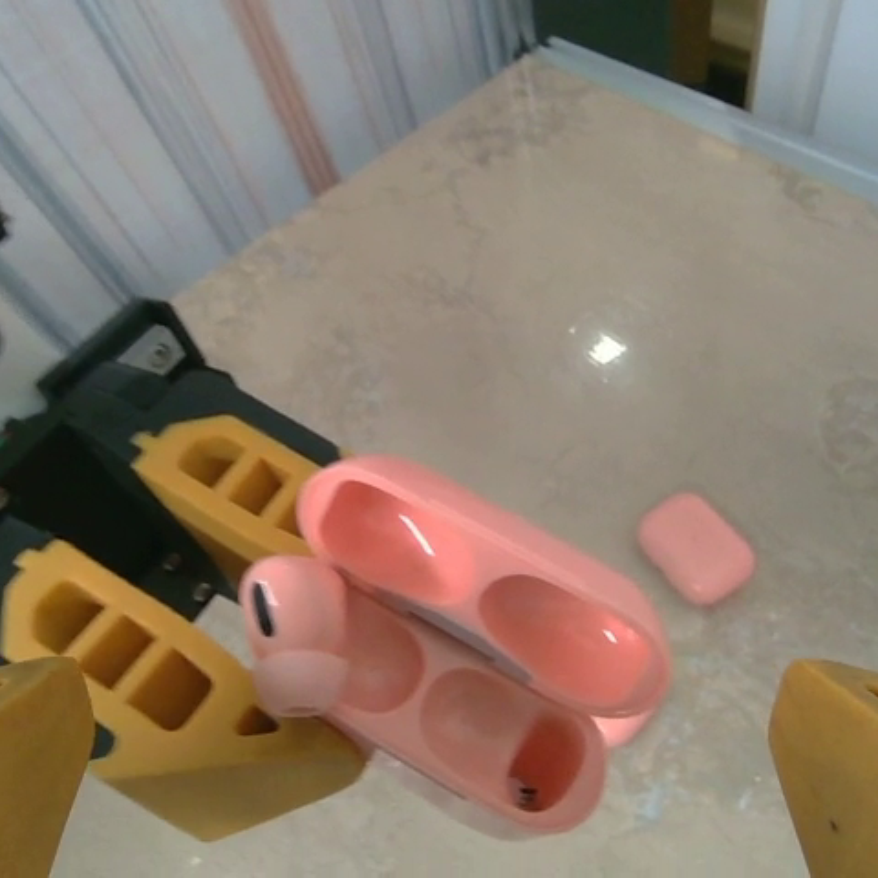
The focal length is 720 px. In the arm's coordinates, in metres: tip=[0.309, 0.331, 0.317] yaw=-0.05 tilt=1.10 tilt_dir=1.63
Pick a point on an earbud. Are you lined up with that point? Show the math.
Earbud: at (291, 595)
Spot straight below the gripper: (455, 727)
Offset right in the picture ≈ -0.020 m
Offset up in the picture ≈ 0.014 m
Picture right, in the arm's axes = (cos(yaw), sin(yaw)) = (cos(-0.05), sin(-0.05)) = (0.999, -0.050)
Picture up, in the arm's axes = (-sin(yaw), cos(yaw)) = (0.050, 0.999)
Move = offset right × picture right + offset up × picture up = -0.020 × (0.999, -0.050) + 0.014 × (0.050, 0.999) = (-0.019, 0.015) m
New position = tip + move = (0.309, 0.331) + (-0.019, 0.015) = (0.290, 0.346) m
Distance to move = √((-0.019)² + 0.015²) = 0.024 m
Lined up (within 0.02 m)? 0.024 ≥ 0.02, so no
